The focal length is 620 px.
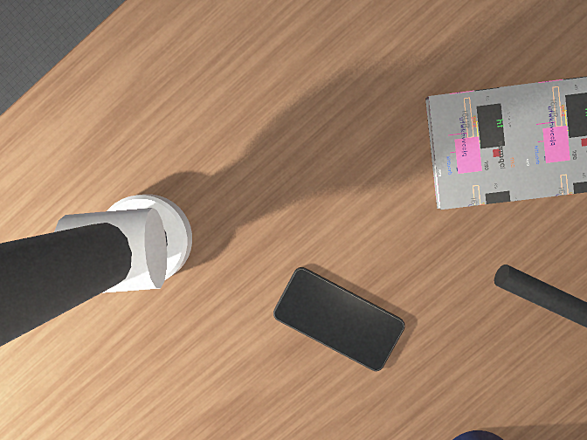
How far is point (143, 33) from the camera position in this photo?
694mm

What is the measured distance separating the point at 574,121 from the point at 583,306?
21.2 centimetres

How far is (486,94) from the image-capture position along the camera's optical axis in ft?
2.180

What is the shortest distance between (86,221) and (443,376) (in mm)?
430

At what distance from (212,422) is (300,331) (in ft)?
0.499

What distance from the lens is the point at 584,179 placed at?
2.189 feet

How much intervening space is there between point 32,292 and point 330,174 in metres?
0.402

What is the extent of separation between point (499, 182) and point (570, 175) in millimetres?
78

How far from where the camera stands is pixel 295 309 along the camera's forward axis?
2.305 feet

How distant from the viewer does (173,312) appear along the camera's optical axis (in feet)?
2.353

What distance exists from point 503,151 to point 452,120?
65 millimetres

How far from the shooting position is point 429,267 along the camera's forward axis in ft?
2.301

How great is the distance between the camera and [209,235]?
0.708 m

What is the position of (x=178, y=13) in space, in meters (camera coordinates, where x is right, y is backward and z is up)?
(-0.129, -0.691, 0.231)

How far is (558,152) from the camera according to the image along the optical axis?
0.666 meters

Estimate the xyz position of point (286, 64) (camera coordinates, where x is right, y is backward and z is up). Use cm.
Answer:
(-0.7, -69.0, 17.5)

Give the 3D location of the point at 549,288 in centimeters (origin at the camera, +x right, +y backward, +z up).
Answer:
(23.5, -56.4, -6.3)

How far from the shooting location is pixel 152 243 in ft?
1.873
